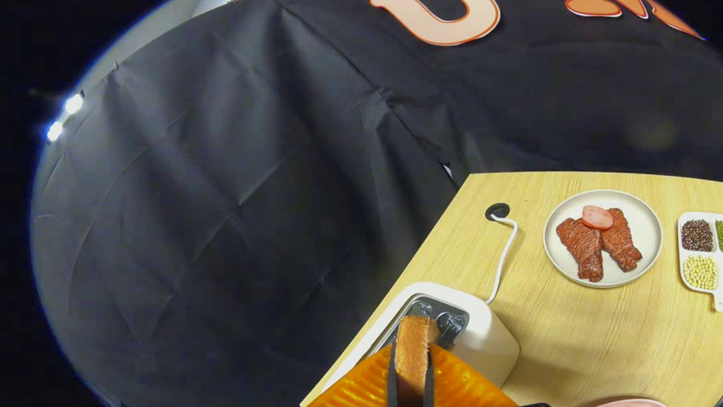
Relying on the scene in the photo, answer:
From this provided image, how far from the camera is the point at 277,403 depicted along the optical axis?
0.663m

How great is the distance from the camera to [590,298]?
0.768 feet

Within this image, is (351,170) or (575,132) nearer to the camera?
(575,132)

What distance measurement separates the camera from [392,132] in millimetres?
908

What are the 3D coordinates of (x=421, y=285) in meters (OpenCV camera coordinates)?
(0.063, 0.101, 0.265)

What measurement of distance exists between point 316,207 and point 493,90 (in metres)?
0.663

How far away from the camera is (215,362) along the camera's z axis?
0.622m

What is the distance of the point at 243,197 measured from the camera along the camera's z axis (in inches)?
29.35

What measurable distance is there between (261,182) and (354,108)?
415mm

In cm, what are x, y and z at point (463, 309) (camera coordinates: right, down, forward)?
(8.8, 10.7, 20.2)

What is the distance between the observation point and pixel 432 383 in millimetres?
84

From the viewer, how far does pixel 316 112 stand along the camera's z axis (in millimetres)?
854

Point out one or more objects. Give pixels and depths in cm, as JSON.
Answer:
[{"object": "toaster", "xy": [481, 335], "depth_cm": 17.3}]

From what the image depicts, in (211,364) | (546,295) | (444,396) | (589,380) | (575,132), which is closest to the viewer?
(444,396)

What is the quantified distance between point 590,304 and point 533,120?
0.567 meters

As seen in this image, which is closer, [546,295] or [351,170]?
[546,295]

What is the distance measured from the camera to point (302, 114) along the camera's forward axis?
0.847m

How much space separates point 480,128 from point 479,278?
0.612 m
